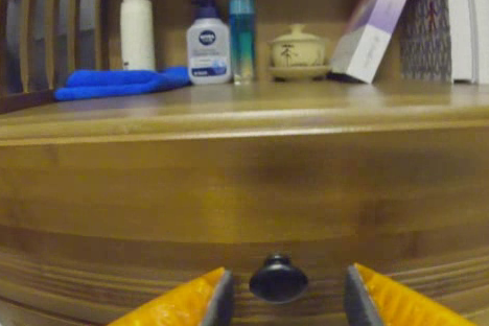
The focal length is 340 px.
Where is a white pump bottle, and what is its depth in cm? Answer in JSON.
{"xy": [137, 20], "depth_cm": 39.9}
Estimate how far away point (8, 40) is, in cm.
26.9
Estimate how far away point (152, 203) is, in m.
0.158
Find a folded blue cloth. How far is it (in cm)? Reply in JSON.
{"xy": [118, 83], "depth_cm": 35.8}
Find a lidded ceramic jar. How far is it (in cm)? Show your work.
Location: (298, 51)
Edge pixels: (270, 52), (327, 52)
Size in the image = 327 - 270 = 57 px
Physical size ~ 7.6 cm
Depth = focal length * physical size / size in the image = 340 * 7.6 / 57 = 45.3 cm
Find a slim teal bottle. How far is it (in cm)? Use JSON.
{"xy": [241, 35], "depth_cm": 45.6}
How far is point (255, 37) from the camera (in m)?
0.475
